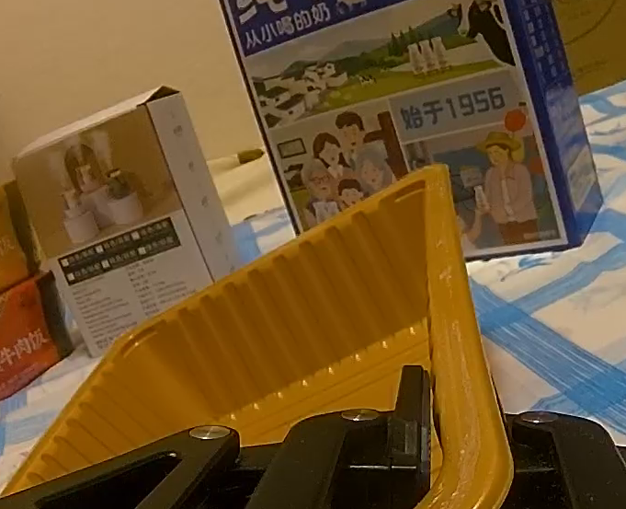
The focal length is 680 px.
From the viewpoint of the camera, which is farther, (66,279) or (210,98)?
(210,98)

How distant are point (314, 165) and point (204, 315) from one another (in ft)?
0.66

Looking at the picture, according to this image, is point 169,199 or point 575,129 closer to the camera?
point 575,129

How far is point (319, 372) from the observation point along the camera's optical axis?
0.35m

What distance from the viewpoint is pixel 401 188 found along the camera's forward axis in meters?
0.32

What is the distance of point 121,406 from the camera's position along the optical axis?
1.067 feet

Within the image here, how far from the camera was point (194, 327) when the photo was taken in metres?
0.36

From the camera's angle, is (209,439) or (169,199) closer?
(209,439)

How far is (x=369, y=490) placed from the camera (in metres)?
0.09

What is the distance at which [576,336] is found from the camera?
0.32 m

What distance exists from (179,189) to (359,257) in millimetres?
245

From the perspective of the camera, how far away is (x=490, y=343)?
13.93 inches

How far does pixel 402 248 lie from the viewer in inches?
12.85

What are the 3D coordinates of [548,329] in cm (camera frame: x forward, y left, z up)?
(34.0, -12.1, -4.0)

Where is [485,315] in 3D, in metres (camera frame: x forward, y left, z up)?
(0.387, -0.099, -0.036)

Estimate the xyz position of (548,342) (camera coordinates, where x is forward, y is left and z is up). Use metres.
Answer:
(0.328, -0.117, -0.045)

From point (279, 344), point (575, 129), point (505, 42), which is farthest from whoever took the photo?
point (575, 129)

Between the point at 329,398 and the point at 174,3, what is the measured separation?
3.720 feet

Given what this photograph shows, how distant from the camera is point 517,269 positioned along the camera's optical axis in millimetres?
433

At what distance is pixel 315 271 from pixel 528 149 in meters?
0.18

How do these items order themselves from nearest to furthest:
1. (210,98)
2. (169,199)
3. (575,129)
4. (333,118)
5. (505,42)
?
(505,42)
(575,129)
(333,118)
(169,199)
(210,98)

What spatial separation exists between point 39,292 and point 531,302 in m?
0.43

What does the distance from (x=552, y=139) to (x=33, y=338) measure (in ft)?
1.54
